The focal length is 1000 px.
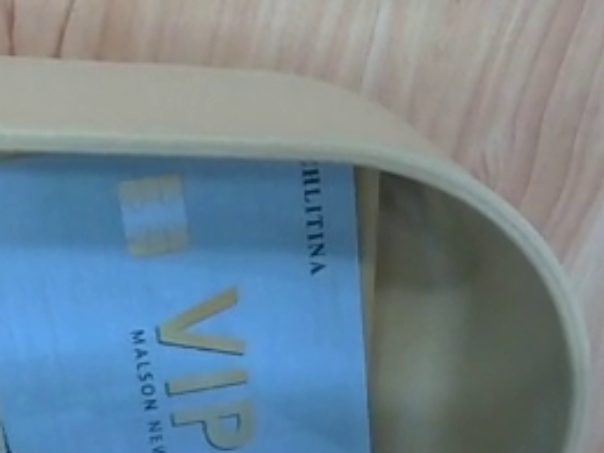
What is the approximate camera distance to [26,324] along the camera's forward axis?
0.445 feet

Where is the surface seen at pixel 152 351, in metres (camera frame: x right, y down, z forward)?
(-0.021, 0.018, 0.140)

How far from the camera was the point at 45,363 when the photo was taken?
0.138 m

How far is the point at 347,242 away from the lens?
141 millimetres

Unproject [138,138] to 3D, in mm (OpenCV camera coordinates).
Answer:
(-17, -9, 104)

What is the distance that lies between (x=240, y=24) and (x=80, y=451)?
65 mm

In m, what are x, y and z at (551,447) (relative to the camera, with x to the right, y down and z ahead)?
(0.033, 0.029, 0.132)

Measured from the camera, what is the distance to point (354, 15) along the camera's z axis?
14.5cm

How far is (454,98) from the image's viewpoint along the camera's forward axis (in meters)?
0.153

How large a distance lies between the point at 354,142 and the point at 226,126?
14 millimetres

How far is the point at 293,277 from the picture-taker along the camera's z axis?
5.55 inches

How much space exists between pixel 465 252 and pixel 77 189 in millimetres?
58

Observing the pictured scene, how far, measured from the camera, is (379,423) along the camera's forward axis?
0.533ft

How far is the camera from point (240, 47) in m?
0.144

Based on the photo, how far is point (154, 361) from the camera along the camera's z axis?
14.0 cm

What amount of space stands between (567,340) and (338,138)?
0.040m
